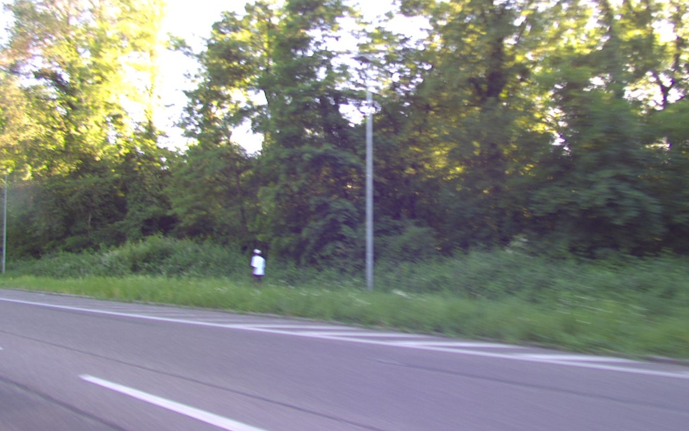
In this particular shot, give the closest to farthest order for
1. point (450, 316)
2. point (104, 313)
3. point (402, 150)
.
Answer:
1. point (450, 316)
2. point (104, 313)
3. point (402, 150)

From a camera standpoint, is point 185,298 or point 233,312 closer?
point 233,312

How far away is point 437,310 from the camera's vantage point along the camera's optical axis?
10.4 m

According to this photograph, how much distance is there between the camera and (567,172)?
16.3 m

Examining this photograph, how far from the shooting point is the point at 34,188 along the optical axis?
126 feet

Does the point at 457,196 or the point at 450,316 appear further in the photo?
the point at 457,196

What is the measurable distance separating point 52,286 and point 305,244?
38.5ft

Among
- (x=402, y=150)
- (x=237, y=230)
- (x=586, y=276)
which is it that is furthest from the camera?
(x=237, y=230)

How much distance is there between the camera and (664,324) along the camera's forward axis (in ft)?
26.3

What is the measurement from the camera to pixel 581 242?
57.5ft

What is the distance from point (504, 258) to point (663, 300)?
15.4 feet

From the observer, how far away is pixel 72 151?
3921 centimetres

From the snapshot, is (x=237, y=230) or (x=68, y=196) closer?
(x=237, y=230)

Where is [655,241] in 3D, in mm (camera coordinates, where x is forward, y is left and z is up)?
(15244, -9814, -792)

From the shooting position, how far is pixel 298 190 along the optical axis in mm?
21796

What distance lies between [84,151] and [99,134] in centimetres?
520

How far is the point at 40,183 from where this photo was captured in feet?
120

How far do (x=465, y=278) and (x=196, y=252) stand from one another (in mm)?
15817

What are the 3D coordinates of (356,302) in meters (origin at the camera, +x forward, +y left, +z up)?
(11.82, -0.30, -2.06)

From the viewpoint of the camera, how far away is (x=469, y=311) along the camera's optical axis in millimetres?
10086

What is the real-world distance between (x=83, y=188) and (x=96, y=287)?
69.2 ft

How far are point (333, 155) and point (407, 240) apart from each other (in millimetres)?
4764

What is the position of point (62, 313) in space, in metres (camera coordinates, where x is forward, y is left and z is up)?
(12.28, 7.07, -2.40)
